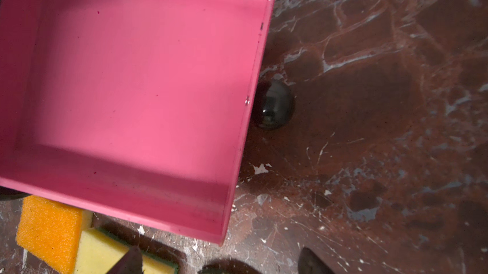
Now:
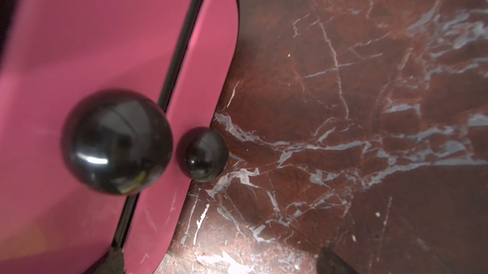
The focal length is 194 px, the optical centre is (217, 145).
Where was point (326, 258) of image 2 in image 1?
on the gripper
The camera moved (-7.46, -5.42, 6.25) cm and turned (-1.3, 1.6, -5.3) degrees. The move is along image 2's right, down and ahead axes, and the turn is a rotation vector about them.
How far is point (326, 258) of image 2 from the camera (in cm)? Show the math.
In image 1: it moves with the camera, so can't triangulate
Estimated depth: about 8.7 cm
